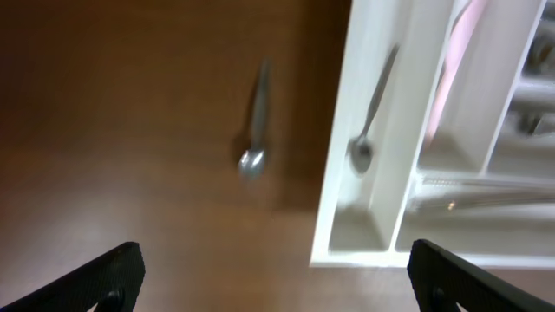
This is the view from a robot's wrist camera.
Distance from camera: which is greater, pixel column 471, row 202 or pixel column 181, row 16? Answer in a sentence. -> Comparing pixel column 471, row 202 with pixel column 181, row 16, the object at greater depth is pixel column 471, row 202.
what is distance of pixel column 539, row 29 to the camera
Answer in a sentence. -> The distance from the camera to pixel column 539, row 29 comes out to 29.6 cm.
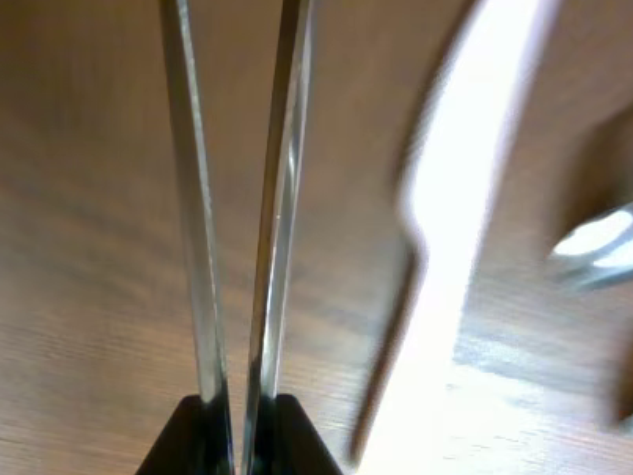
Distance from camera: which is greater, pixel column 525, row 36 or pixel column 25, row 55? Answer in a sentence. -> Comparing pixel column 525, row 36 with pixel column 25, row 55, the object at greater depth is pixel column 525, row 36.
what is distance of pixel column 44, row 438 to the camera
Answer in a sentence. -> The distance from the camera to pixel column 44, row 438 comes out to 15.1 cm.
